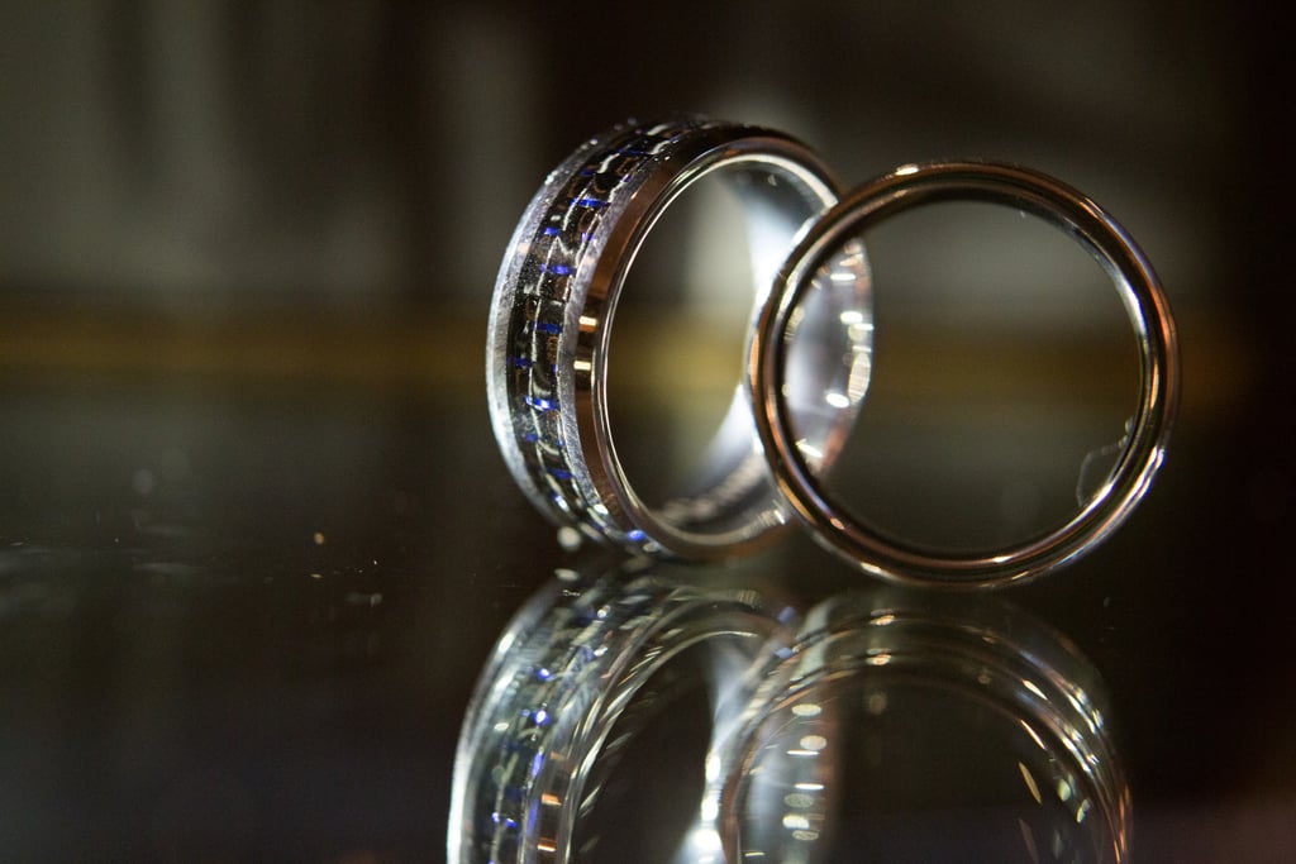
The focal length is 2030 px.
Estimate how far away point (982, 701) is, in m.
0.094
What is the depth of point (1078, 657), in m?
0.100
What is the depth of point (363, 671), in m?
0.097
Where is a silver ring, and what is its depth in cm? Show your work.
Location: (580, 321)
Opposite edges: (606, 539), (681, 123)
Size in the image = √((681 - 606)² + (539 - 123)²) = 423 px
Physical size ≈ 2.2 cm
Depth = focal length · physical size / size in the image = 2030 · 2.2 / 423 = 10.6 cm
